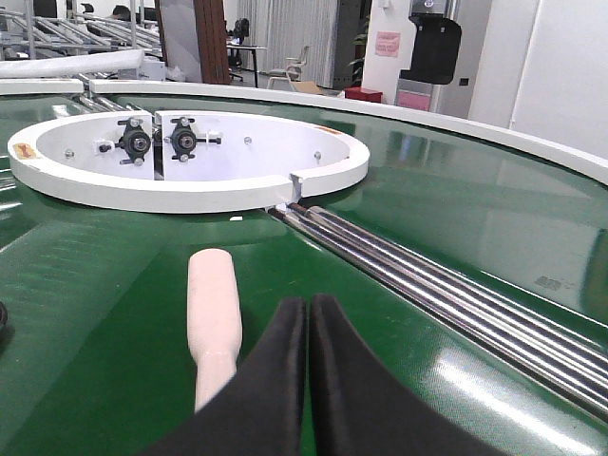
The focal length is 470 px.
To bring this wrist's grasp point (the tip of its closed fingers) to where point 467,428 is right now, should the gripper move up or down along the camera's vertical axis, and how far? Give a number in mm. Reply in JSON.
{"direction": "down", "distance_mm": 122}

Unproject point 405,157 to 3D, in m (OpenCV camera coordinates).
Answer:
(0.239, -0.128, 1.102)

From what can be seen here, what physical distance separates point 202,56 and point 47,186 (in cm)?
154.1

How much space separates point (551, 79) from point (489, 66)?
18.21 inches

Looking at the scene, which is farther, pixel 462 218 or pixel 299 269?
pixel 462 218

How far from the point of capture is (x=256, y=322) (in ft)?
1.403

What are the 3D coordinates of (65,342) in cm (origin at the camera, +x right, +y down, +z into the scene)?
(-19.1, 10.5, 38.0)

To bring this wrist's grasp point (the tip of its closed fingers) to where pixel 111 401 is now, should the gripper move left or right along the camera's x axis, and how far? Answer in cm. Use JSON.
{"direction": "left", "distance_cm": 13.2}

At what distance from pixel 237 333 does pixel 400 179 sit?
2.220 ft

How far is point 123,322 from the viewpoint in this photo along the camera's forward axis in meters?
0.410

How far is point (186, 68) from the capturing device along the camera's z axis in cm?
222.4

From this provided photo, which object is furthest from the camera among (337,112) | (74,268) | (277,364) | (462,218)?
(337,112)

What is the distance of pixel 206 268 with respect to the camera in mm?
395

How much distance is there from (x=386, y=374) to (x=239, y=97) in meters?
1.719

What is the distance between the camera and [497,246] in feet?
2.131

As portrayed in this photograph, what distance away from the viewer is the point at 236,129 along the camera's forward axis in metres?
1.173

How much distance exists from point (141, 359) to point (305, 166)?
2.634 feet

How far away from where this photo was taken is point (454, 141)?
4.345 ft

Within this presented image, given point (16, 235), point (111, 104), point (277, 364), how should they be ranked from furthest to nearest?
point (111, 104) → point (16, 235) → point (277, 364)

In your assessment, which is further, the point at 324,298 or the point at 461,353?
the point at 461,353

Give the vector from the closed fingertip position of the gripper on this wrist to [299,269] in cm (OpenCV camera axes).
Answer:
(-0.4, 3.5, 40.7)

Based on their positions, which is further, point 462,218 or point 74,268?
point 462,218

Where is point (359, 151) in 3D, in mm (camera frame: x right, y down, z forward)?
(111, -118, 919)

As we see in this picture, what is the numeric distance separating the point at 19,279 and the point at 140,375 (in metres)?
0.198

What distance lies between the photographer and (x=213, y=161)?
46.36 inches

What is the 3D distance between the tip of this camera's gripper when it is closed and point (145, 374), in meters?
0.275

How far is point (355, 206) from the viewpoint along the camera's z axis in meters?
0.761
